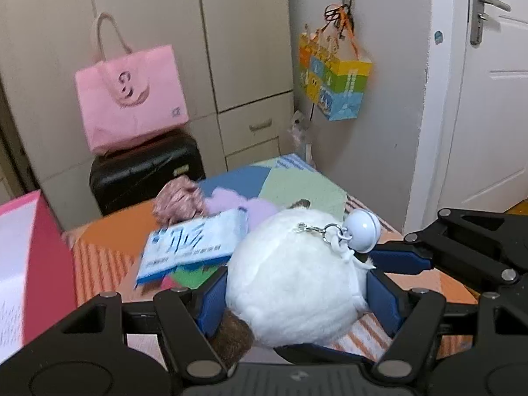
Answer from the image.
Comparing the white plush toy and the colourful bag at [335, 66], the physically smaller object is the white plush toy.
As the camera sees it, getting the colourful bag at [335, 66] to the white plush toy at [297, 284] takes a move of 11 centimetres to the left, 40 centimetres down and 71 centimetres back.
The answer for where the white plush toy is vertically in the image relative to the black suitcase at [125, 178] is down.
To place the black suitcase at [125, 178] at the white plush toy, the robot would have to move it horizontally to the right in the image.
If the pink tote bag at [130, 97] were picked up and set down at the white plush toy, it would have traveled across the image to the right.
toward the white plush toy, the camera-relative depth direction for the black suitcase at [125, 178]: closer
Toward the black suitcase at [125, 178], the pink tote bag at [130, 97] must move in the image in this vertical direction: down.
